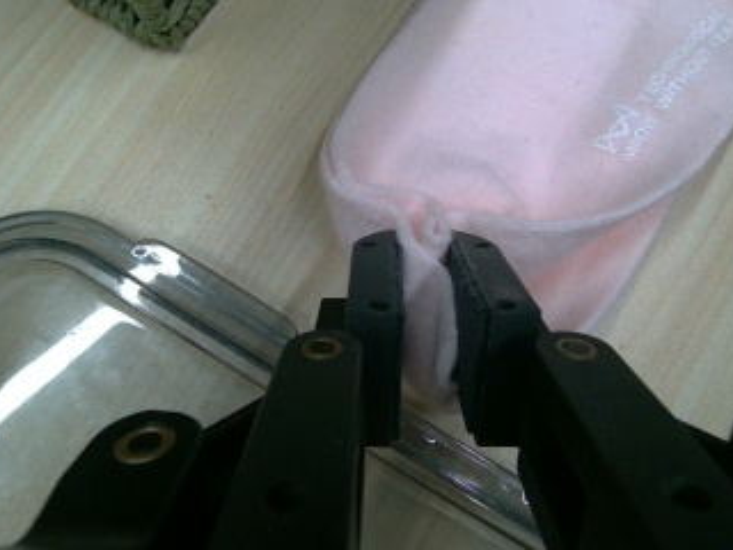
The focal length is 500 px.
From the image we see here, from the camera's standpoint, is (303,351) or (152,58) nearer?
(303,351)

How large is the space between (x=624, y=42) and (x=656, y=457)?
0.10m

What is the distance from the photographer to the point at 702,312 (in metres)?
0.12

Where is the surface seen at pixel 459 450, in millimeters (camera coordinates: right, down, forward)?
(21, 39, 111)

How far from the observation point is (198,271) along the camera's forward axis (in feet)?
0.38

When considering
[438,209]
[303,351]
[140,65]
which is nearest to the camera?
[303,351]

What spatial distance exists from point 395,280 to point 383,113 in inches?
1.82

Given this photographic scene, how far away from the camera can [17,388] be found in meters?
0.11

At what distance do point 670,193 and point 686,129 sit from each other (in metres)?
0.01

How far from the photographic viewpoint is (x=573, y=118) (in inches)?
4.40

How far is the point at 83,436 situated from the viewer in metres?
0.11

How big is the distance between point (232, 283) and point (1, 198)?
0.194 ft

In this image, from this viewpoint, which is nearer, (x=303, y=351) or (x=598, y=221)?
(x=303, y=351)

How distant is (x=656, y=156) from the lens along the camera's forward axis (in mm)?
111

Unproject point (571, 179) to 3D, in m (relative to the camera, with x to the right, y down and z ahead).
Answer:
(0.046, -0.021, 0.109)

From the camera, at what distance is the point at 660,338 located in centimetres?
11.7

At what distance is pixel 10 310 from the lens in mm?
116
